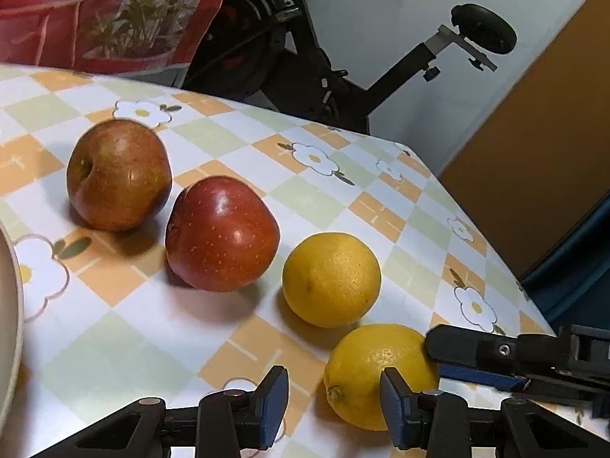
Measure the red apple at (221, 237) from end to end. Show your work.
Real size ≈ 5.6 cm
Edge pixels: (202, 289), (242, 182)
Size in the image = sqrt((242 - 202)^2 + (289 - 182)^2) = 114 px
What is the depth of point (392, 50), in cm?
117.0
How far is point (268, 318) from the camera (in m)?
0.218
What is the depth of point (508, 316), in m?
0.380
